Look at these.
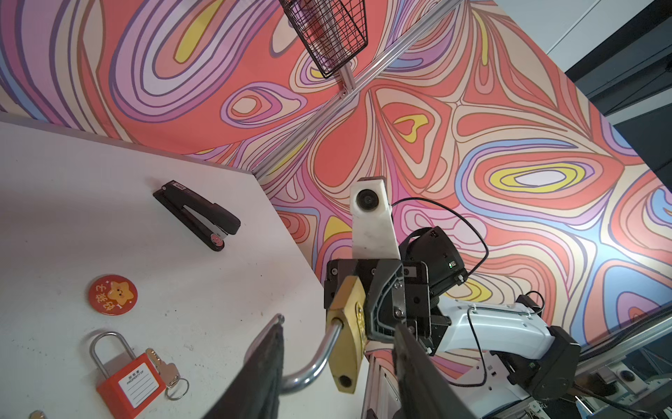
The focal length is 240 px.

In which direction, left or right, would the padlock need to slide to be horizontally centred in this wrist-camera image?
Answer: right
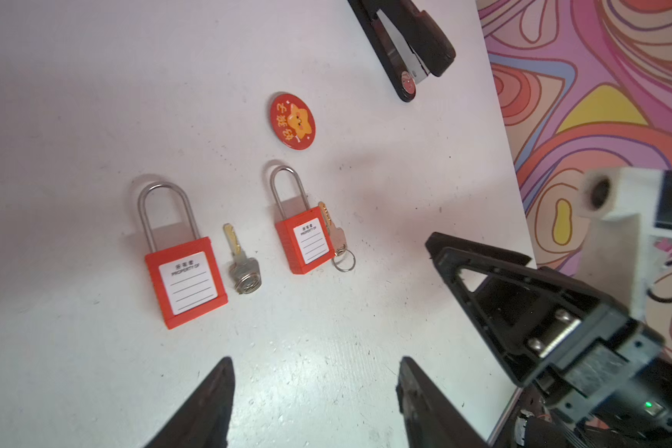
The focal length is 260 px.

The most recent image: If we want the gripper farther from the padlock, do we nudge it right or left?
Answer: right
